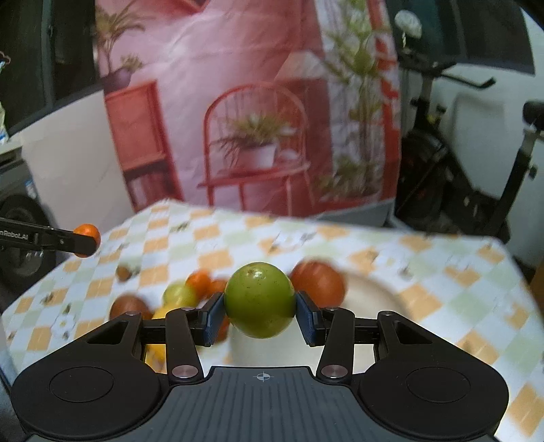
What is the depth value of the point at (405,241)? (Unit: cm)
40 cm

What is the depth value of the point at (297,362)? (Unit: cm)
23 cm

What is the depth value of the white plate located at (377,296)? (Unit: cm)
27 cm

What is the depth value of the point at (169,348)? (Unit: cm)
7 cm

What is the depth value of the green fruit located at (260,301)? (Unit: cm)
12 cm

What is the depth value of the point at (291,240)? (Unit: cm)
45 cm

